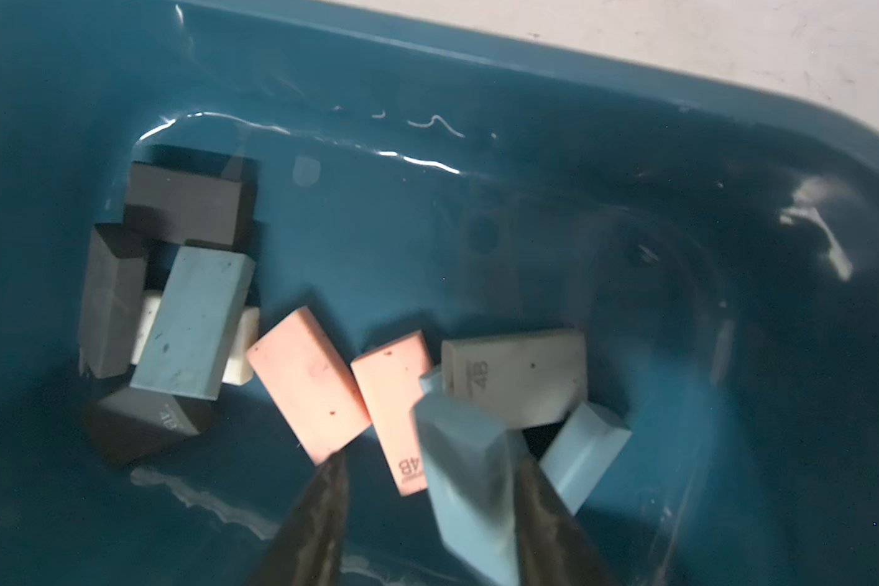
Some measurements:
For a straight-on approach to the dark eraser at [181, 207], what lateral and vertical repositioning does the gripper need first in mm? Reply in plain English. Answer: To face the dark eraser at [181, 207] head-on, the hand should translate 86 millimetres left and 32 millimetres up.
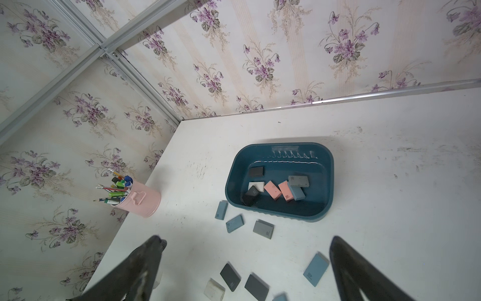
For a straight-on approach to the dark eraser at [231, 278], what lateral and vertical repositioning does the gripper need first in mm? Reply in plain English. Answer: To face the dark eraser at [231, 278] head-on, the hand should translate 25 millimetres left and 307 millimetres down.
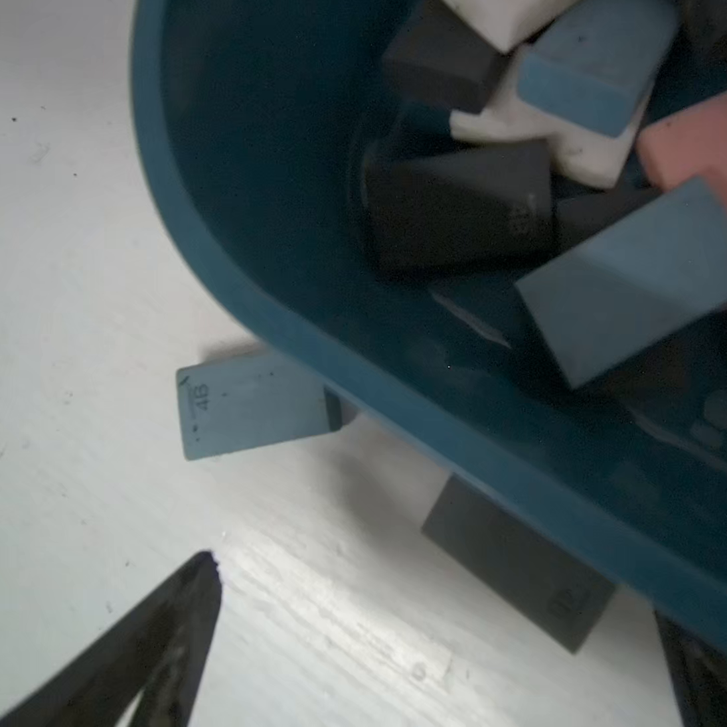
For a straight-on approach to the blue eraser at [589, 70], what lateral and vertical repositioning does the gripper need first in mm? Reply in plain English. Answer: To face the blue eraser at [589, 70] head-on, the hand should translate 33 millimetres right and 91 millimetres up.
